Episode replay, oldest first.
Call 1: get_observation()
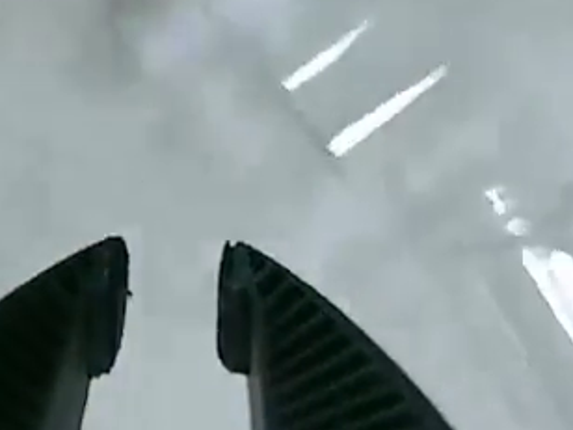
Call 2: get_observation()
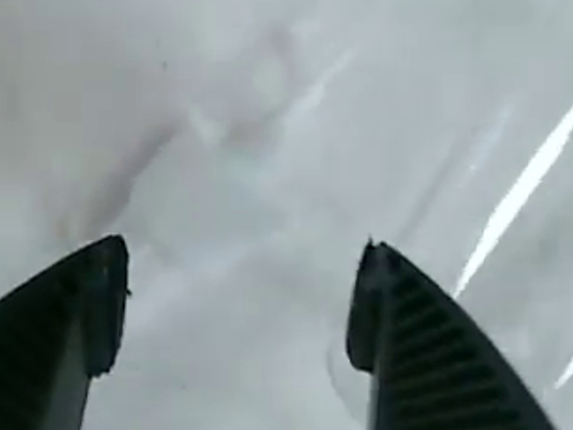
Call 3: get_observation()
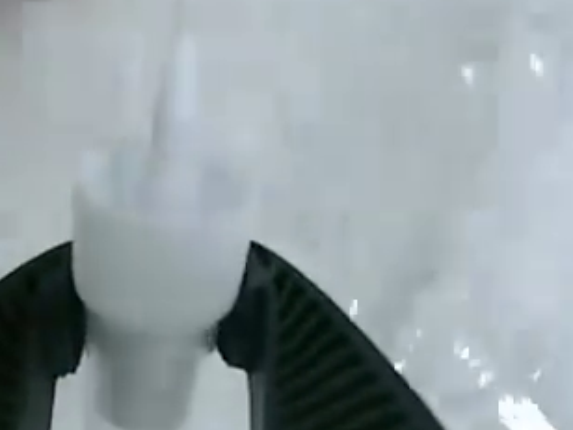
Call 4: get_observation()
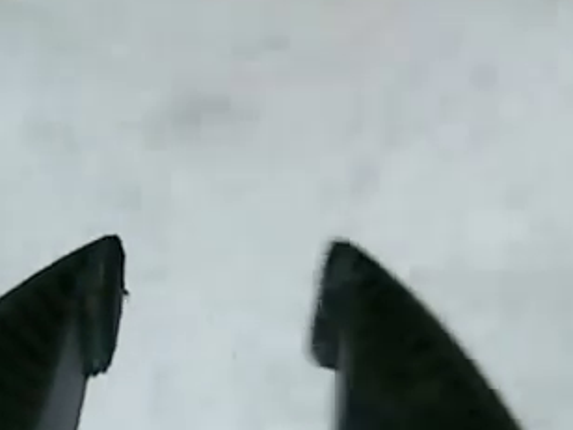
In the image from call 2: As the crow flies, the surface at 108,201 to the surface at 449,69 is 2.5 inches.
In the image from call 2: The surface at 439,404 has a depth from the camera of 4.1 inches.
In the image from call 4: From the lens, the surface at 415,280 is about 8.6 inches away.
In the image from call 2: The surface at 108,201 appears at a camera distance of 5.9 inches.
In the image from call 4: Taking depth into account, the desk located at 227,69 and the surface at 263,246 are 1.8 inches apart.
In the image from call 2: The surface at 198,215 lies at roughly 6.0 inches from the camera.
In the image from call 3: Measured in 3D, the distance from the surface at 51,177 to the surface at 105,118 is 0.9 inches.
